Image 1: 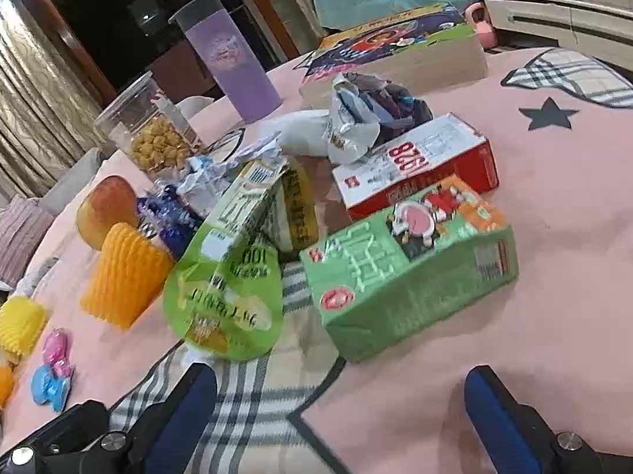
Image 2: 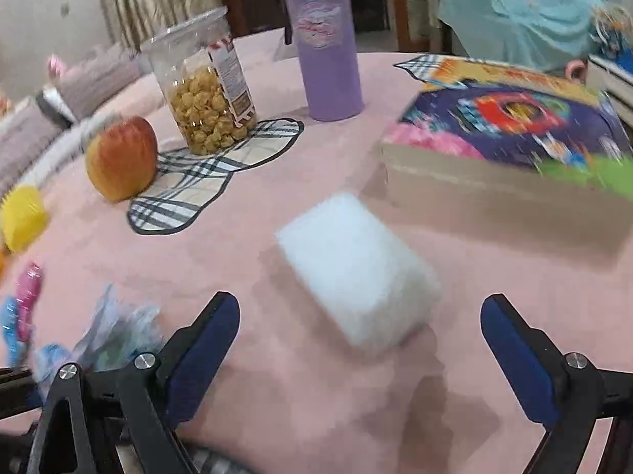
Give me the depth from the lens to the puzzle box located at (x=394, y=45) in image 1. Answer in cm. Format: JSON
{"estimate_cm": 29.3}
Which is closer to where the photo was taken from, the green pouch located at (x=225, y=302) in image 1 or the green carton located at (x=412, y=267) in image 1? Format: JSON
{"estimate": "green carton"}
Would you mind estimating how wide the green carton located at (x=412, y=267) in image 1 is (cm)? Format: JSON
{"estimate_cm": 5.6}
